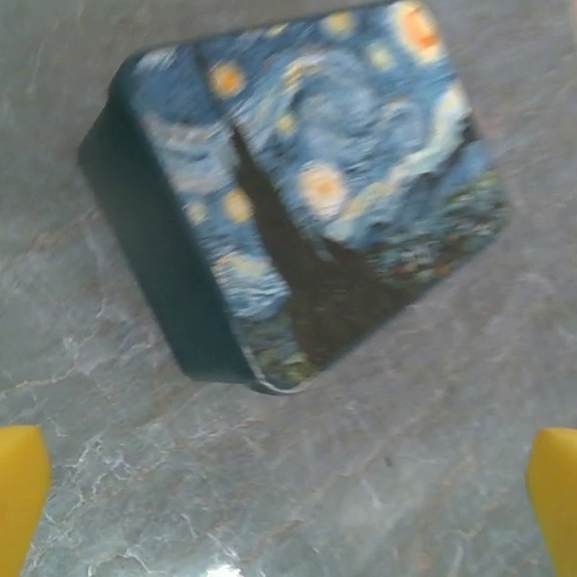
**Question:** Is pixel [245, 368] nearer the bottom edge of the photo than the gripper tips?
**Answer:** No

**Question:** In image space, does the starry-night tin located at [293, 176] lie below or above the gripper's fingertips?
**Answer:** Above

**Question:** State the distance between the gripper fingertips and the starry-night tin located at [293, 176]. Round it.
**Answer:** Approx. 5 inches

